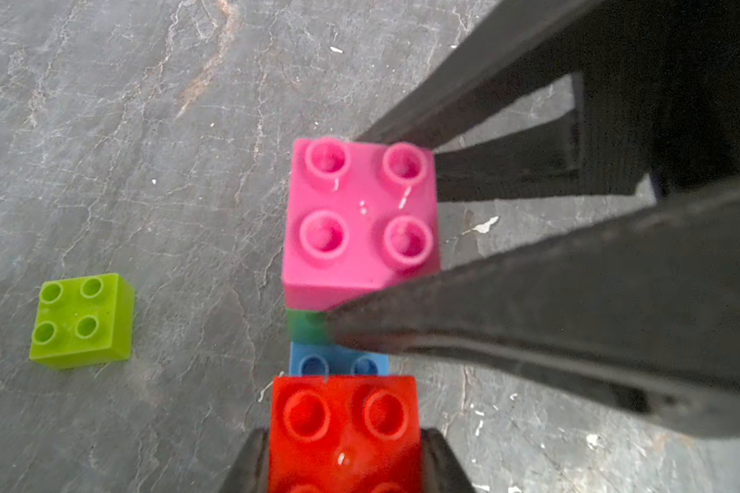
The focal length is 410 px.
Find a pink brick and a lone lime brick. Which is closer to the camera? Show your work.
Pink brick: pixel (360, 214), depth ≈ 8.5 cm
Lone lime brick: pixel (80, 321), depth ≈ 16.7 cm
Comparison: 8.5 < 16.7
Answer: pink brick
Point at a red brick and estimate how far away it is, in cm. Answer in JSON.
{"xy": [343, 473], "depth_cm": 8.2}
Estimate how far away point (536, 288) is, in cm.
5.7
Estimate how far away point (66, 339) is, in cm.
16.8
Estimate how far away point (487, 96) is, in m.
0.08
